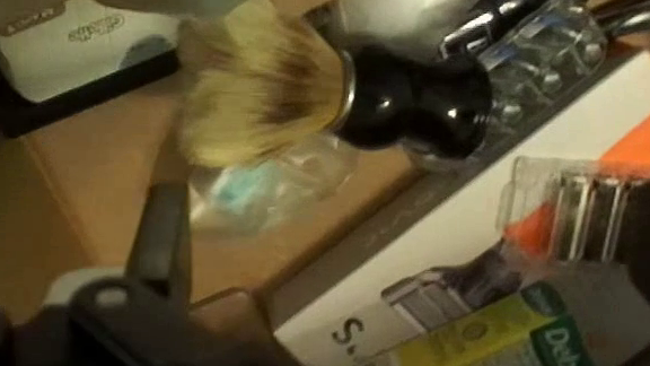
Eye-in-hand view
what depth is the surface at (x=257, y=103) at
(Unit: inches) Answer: Roughly 9.4 in from the viewpoint.
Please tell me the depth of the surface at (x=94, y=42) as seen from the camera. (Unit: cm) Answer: I'd say 29.3 cm.
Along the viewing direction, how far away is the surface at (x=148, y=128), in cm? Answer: Estimated at 33.0 cm.
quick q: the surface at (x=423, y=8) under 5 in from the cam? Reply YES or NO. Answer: NO.
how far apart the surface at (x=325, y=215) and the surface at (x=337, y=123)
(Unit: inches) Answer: 4.2 in
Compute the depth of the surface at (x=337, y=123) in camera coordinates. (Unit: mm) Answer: About 261 mm.
